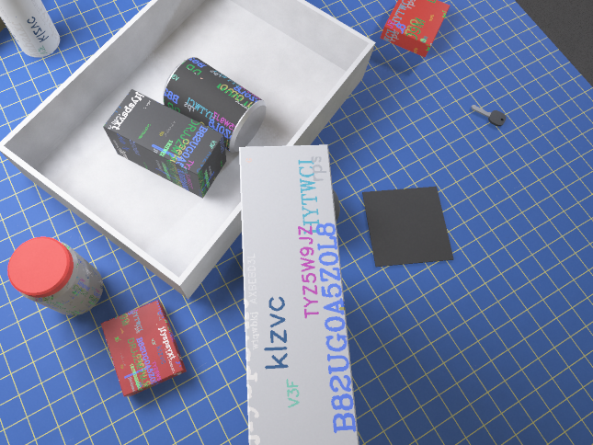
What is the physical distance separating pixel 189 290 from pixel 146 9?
352 millimetres

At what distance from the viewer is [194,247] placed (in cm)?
58.3

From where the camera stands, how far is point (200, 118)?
579mm

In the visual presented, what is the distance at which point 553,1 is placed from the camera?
1.905 meters

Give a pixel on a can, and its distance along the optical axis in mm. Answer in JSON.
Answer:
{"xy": [214, 102], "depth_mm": 568}

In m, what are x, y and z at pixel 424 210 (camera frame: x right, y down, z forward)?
(0.159, -0.016, 0.628)

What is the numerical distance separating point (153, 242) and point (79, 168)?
0.137 m

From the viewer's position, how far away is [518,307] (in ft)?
1.969

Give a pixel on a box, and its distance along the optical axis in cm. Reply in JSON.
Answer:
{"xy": [415, 22], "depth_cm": 69.5}

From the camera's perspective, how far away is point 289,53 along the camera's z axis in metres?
0.686

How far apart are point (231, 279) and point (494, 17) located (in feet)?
1.808

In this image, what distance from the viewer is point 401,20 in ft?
2.276

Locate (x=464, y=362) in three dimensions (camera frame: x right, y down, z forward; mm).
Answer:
(189, 158, 573)

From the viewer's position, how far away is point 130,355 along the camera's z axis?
514 millimetres

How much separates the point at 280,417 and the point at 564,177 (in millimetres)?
567

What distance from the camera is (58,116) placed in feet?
1.890
